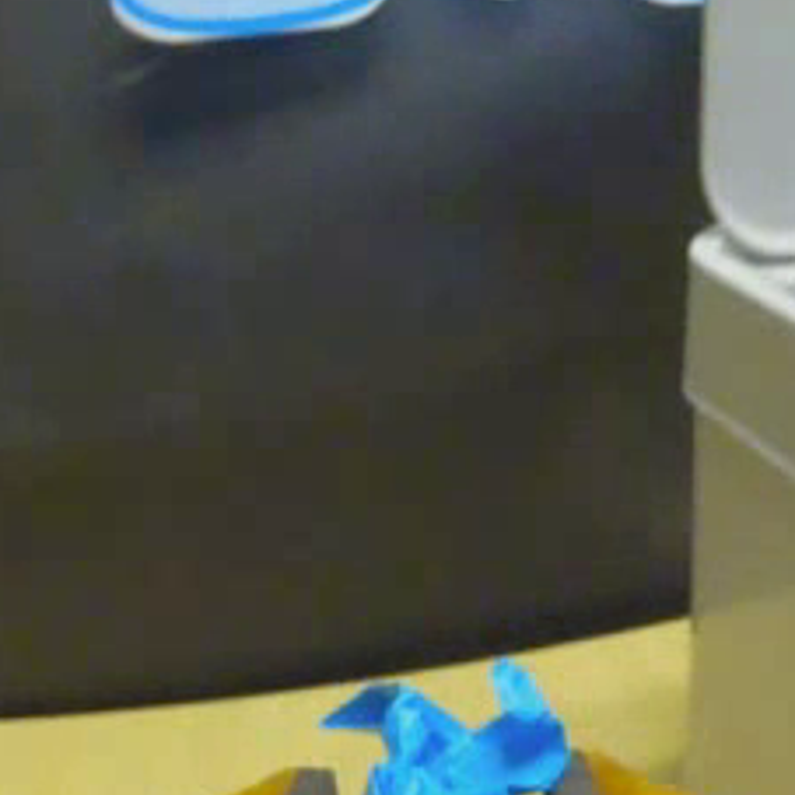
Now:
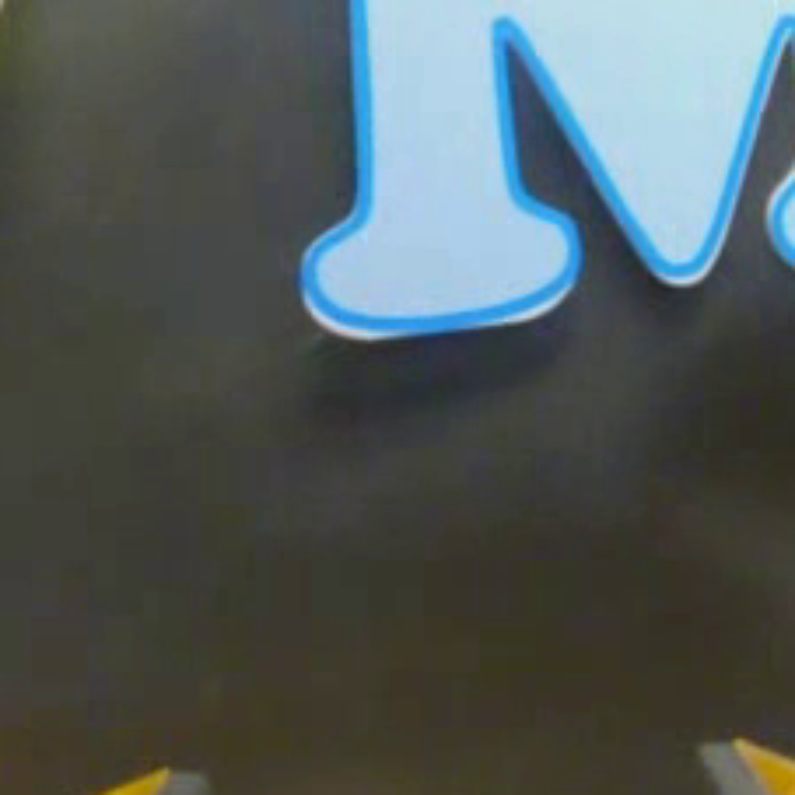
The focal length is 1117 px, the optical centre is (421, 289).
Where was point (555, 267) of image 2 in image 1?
out of view
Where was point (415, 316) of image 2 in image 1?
[225, 18]
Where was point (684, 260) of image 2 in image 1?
out of view
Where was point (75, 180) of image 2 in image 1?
out of view
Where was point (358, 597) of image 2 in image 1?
[178, 334]
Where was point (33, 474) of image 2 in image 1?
out of view
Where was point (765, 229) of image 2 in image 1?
out of view
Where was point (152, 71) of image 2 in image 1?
out of view
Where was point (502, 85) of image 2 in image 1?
out of view
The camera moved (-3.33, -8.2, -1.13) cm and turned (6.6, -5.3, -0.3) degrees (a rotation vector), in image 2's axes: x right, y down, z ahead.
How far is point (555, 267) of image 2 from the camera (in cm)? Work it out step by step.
Same point in image 1: out of view, so can't triangulate
Depth ~ 47.9 cm
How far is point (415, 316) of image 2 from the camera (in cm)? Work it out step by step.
Same point in image 1: (225, 18)
Lens distortion: too large to triangulate
Depth ~ 47.4 cm
